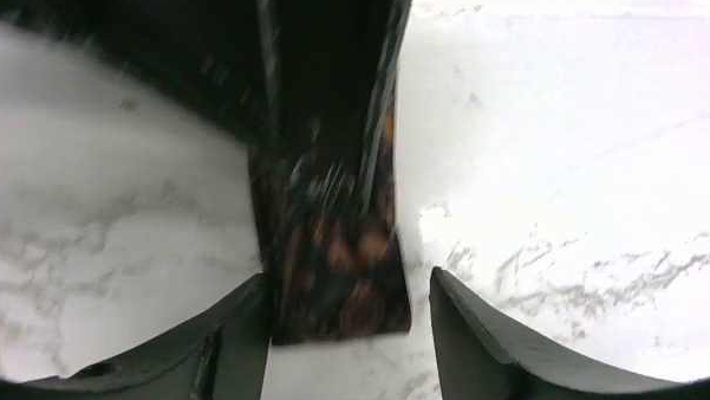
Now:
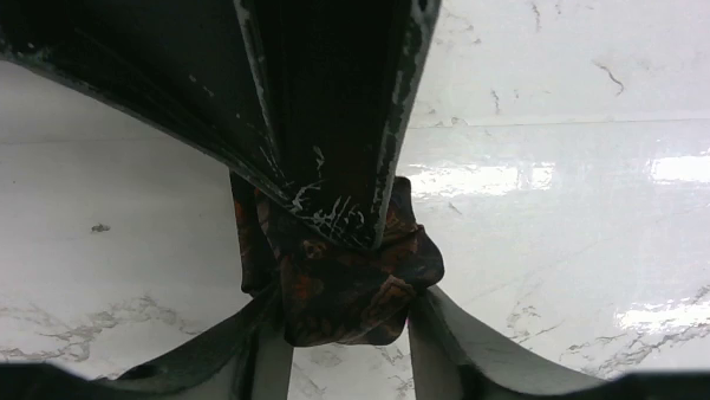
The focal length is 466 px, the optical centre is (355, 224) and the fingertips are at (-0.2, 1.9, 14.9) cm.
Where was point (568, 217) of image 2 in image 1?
[590, 116]
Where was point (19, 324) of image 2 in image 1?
[41, 206]
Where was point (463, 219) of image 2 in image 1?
[485, 113]
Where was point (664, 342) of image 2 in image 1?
[692, 264]
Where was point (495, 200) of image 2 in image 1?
[517, 95]
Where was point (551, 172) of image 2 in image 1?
[571, 67]
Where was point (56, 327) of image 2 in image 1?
[76, 211]
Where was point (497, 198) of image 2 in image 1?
[519, 92]
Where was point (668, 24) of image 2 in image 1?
out of view
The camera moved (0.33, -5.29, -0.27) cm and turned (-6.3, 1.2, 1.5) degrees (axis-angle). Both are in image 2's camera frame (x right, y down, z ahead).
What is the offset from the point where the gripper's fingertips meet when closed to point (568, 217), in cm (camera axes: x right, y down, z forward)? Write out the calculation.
Same point in image 1: (590, 116)
Lens distortion: small
Corrected for the turn = (590, 116) rotated by (6.3, -1.2, -1.5) degrees = (582, 56)
Shift in y = 56 - 217 = -161 px
Pixels from centre = 56 - 224 = -168 px
Depth = (focal length × move down - pixels from centre × move ahead) / shift = (466 × (-5.29) - (-168) × (-0.27)) / (-161) = (-2465.14 - 45.36) / (-161) = -2510.5 / (-161) = 15.6 cm
Right of the camera = (x - centre x) × depth / focal length = (568 - 355) × 15.6 / 466 = 7.1 cm
Down from the camera = (y - centre y) × depth / focal length = (217 - 224) × 15.6 / 466 = -0.2 cm
From the fingertips = (right, down, depth) - fingertips = (7.1, -0.2, 15.6) - (-0.2, 1.9, 14.9) = (7.3, -2.1, 0.7) cm
Between the fingers? no
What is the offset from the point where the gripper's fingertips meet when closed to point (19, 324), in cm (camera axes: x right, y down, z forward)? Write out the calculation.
Same point in image 1: (41, 206)
Lens distortion: small
Corrected for the turn = (41, 206) rotated by (6.3, -1.2, -1.5) degrees = (22, 162)
Shift in y = 162 - 324 = -162 px
Pixels from centre = 162 - 224 = -62 px
Depth = (focal length × move down - pixels from centre × move ahead) / shift = (466 × (-5.29) - (-62) × (-0.27)) / (-162) = (-2465.14 - 16.74) / (-162) = -2481.88 / (-162) = 15.3 cm
Right of the camera ≈ -11.2 cm
Down from the camera ≈ 3.4 cm
From the fingertips = (right, down, depth) - fingertips = (-11.2, 3.4, 15.3) - (-0.2, 1.9, 14.9) = (-11.0, 1.5, 0.4) cm
Between the fingers? no
